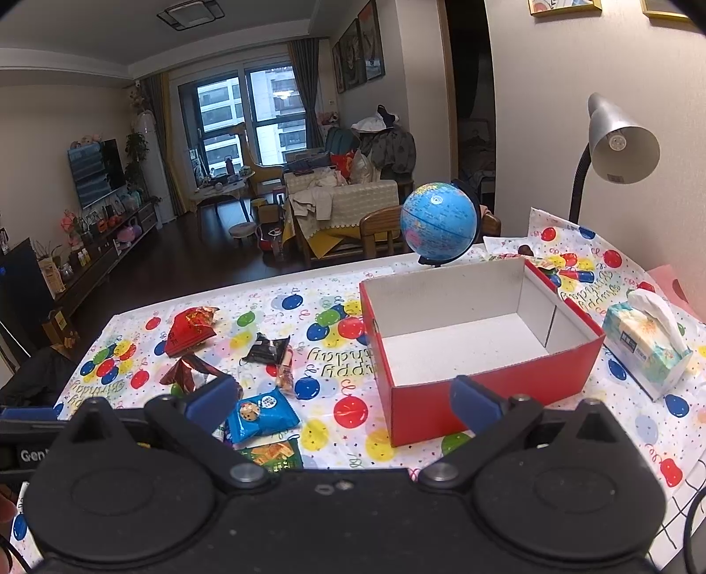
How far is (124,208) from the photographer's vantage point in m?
3.30

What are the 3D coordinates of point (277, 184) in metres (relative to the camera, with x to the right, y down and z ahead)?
(-0.974, -1.660, 4.399)

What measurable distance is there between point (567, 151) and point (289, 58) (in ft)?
14.76

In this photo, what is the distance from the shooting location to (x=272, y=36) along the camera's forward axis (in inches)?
124.84

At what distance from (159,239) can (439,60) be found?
358.6 centimetres

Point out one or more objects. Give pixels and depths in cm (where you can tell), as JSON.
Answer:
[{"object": "soft tissue pack", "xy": [647, 342]}, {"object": "blue globe", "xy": [439, 223], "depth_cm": 49.7}]

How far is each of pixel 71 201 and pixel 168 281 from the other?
159.1 cm

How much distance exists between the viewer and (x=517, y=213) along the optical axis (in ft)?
3.60

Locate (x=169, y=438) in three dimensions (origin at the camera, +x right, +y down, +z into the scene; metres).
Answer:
(-0.044, 0.034, 0.068)

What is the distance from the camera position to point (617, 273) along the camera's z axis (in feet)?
1.66

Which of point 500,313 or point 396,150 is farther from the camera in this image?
point 396,150

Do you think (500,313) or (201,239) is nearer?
(500,313)

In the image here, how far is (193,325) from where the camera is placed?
0.52m

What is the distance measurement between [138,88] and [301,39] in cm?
242.6

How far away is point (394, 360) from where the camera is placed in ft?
1.56

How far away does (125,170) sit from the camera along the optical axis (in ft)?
11.18

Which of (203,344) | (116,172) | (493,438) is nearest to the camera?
(493,438)

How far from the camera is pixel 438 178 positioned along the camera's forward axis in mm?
2145
